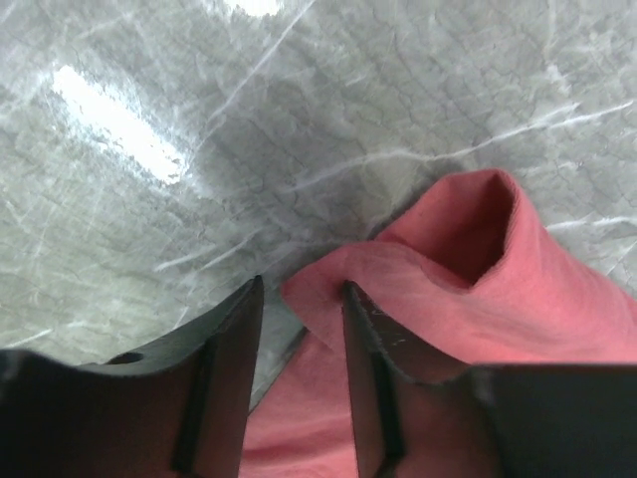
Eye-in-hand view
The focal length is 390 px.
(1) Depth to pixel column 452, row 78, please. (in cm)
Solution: Estimated at 13.0 cm.
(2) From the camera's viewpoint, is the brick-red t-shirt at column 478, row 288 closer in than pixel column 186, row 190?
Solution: Yes
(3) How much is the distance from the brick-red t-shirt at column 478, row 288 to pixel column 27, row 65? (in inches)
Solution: Roughly 5.6 in in a straight line.
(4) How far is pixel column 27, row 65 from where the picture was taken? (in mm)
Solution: I'd estimate 111 mm.
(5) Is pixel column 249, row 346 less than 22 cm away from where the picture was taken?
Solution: Yes
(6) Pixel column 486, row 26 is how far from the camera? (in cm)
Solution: I'd estimate 12.4 cm.
